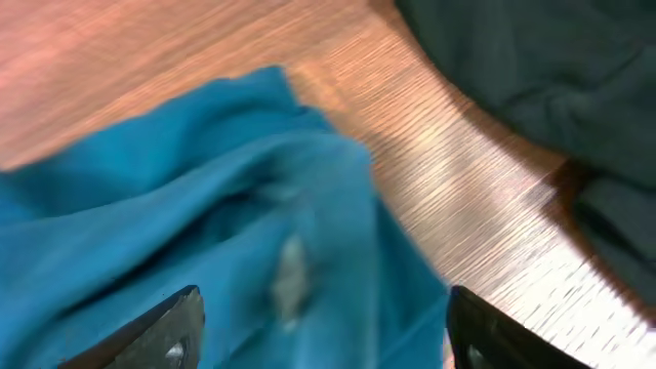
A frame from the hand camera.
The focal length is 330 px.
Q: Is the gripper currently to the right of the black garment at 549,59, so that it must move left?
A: no
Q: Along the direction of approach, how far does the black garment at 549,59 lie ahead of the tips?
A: 6.0 inches along the approach axis.
